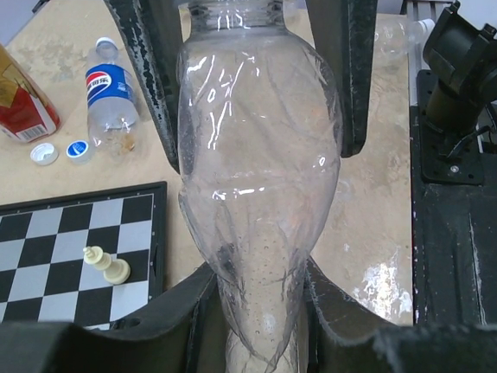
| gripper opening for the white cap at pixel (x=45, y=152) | 1.2 in |
